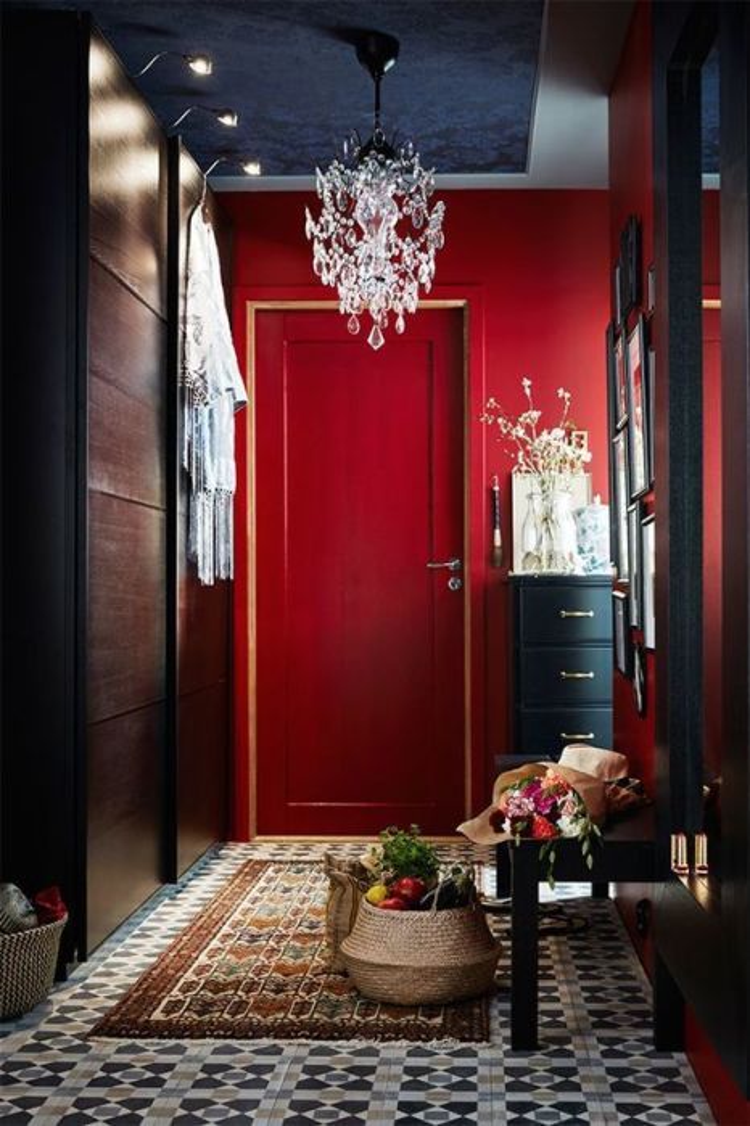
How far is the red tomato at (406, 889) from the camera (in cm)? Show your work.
Edge pixels: (390, 890), (426, 890)
Real size ≈ 9.5 cm
Size in pixels = 426 - 390 = 36 px
Focal length ≈ 1480 px
Depth = focal length × real size / size in pixels = 1480 × 9.5 / 36 = 390.6 cm
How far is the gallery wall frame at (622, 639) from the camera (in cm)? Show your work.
Edge pixels: (620, 590), (623, 676)
Real size ≈ 26.9 cm
Size in pixels = √((623 - 620)² + (676 - 590)²) = 86 px
Depth = focal length × real size / size in pixels = 1480 × 26.9 / 86 = 462.9 cm
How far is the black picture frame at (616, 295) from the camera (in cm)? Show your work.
Edge pixels: (616, 263), (617, 326)
Real size ≈ 20.1 cm
Size in pixels = √((617 - 616)² + (326 - 263)²) = 63 px
Depth = focal length × real size / size in pixels = 1480 × 20.1 / 63 = 472.2 cm
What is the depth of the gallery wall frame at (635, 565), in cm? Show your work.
Edge pixels: (635, 503), (635, 627)
Real size ≈ 35.4 cm
Size in pixels = 627 - 503 = 124 px
Depth = focal length × real size / size in pixels = 1480 × 35.4 / 124 = 422.5 cm
